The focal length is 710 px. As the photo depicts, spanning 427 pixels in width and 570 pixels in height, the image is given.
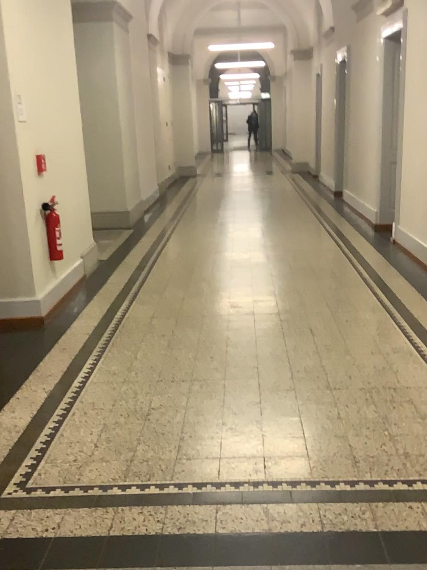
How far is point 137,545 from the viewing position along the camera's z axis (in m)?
2.58

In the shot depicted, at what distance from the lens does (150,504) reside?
9.35 feet

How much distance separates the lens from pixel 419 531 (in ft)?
8.46

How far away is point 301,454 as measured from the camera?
10.6 ft

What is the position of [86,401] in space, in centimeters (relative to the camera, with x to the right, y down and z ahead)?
(-70, 64, 393)

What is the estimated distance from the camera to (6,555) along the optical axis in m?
2.54

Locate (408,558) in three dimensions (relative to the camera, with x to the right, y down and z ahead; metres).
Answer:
(0.68, 0.95, 2.44)

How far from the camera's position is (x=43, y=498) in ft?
9.65

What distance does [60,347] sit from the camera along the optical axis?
16.0 ft

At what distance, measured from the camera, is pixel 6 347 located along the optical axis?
15.9ft

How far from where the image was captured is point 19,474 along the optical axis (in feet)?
10.3

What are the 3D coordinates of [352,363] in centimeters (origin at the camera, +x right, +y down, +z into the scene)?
(86, 49, 437)

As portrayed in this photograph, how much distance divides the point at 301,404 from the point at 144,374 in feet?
3.44
